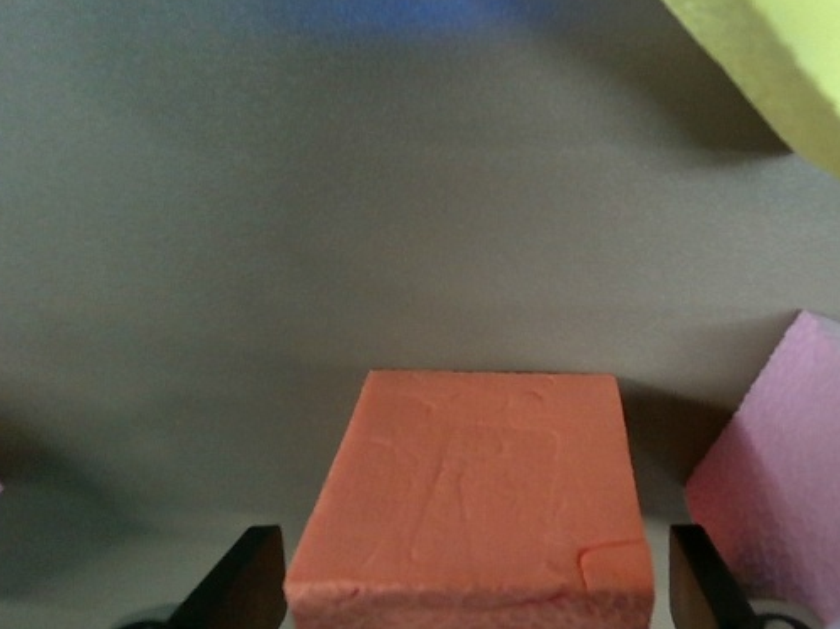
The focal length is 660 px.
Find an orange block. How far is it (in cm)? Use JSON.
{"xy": [473, 560], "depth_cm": 10.7}
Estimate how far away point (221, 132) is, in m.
0.13
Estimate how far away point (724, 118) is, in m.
0.13
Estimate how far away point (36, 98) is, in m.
0.13
